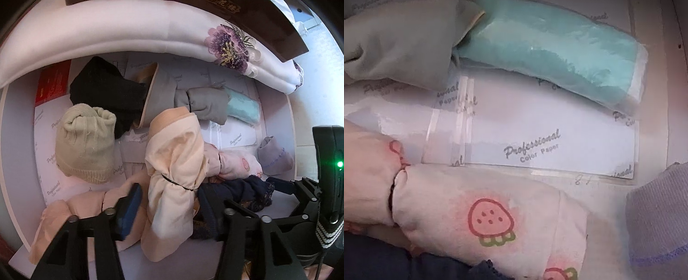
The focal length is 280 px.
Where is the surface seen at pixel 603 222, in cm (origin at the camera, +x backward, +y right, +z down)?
(-36.1, 12.3, 10.7)

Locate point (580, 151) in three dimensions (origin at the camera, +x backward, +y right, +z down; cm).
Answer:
(-37.4, 8.7, 1.4)

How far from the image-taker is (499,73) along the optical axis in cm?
38.3

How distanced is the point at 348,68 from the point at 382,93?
78 millimetres

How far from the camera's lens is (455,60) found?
351 mm

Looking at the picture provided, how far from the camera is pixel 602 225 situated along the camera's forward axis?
1.180 feet

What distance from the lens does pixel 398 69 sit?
0.30 metres

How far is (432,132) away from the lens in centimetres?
36.7

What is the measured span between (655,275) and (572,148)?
0.649ft

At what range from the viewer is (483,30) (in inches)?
12.84

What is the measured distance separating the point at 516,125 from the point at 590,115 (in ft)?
0.34

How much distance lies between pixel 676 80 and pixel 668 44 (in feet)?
0.21

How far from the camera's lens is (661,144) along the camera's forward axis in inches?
15.08

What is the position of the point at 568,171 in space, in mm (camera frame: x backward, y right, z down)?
(-370, 70, 40)

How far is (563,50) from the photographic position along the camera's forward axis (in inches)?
12.78

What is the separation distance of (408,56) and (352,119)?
0.15 m

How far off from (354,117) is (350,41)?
5.00 inches

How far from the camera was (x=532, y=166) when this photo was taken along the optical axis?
368 millimetres
